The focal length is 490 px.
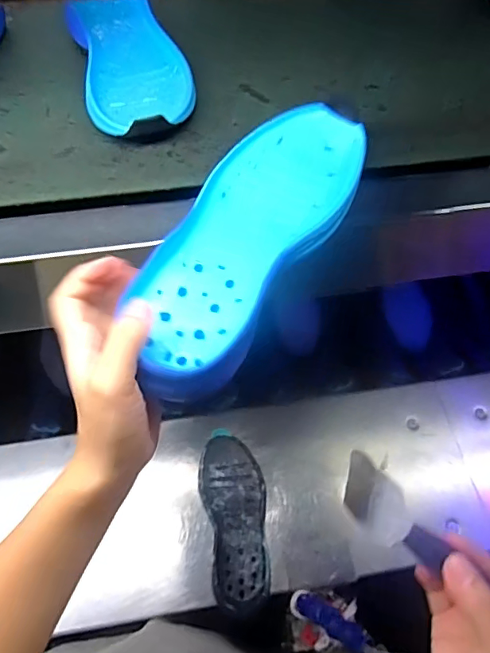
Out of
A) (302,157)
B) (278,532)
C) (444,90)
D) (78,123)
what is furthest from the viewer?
(278,532)

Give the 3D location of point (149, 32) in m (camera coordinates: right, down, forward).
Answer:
(-0.093, -0.285, 0.452)

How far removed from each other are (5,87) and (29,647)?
1.443 ft

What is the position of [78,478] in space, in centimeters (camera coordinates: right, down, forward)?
(-9.2, 8.3, 26.7)

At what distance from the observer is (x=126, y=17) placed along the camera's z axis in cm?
45.7

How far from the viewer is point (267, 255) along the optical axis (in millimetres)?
327

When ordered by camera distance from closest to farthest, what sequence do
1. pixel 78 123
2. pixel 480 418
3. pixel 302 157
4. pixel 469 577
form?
pixel 469 577, pixel 302 157, pixel 78 123, pixel 480 418

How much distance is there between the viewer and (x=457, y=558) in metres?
0.293

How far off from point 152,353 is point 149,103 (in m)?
0.245

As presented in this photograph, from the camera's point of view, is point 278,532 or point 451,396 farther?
point 451,396

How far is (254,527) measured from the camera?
622mm

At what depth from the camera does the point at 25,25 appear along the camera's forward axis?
483mm

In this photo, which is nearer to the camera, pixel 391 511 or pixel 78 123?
pixel 391 511

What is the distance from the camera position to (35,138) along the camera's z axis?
40.0 centimetres

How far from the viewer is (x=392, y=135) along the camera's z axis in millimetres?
419

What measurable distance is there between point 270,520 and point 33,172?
0.515 metres

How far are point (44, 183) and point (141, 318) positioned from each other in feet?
0.632

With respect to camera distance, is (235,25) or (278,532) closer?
(235,25)

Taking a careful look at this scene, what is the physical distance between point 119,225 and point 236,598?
0.463 metres

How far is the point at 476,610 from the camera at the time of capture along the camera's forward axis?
0.923 feet

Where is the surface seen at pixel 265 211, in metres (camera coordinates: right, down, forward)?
(0.014, -0.084, 0.347)

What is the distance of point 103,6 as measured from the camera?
0.461 meters

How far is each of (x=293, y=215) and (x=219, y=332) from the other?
4.33 inches
